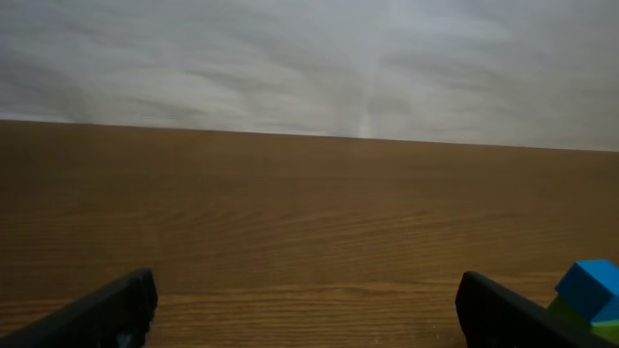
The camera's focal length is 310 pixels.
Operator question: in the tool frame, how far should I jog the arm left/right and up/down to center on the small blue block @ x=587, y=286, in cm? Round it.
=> Go 19 cm to the right and 9 cm down.
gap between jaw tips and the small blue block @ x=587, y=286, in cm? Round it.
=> 23 cm, roughly.
